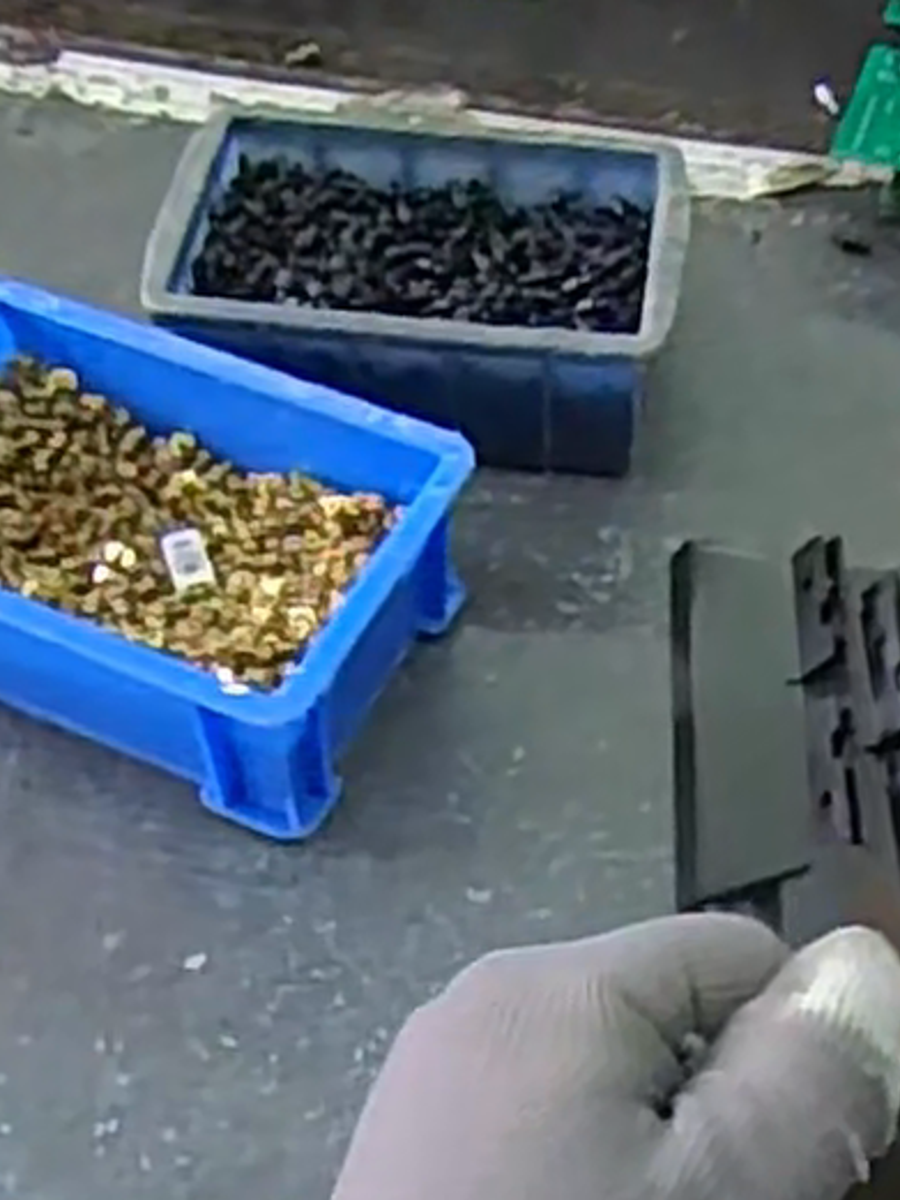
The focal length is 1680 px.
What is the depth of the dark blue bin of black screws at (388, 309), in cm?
50.1
